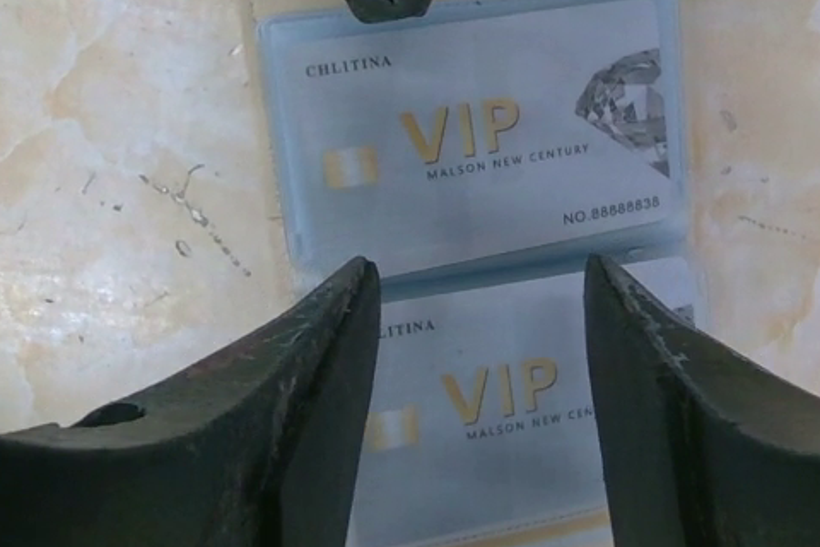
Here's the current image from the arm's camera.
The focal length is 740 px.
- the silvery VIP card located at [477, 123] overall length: 0.093 m.
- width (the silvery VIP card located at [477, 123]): 0.058 m.
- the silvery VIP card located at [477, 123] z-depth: 0.166 m.
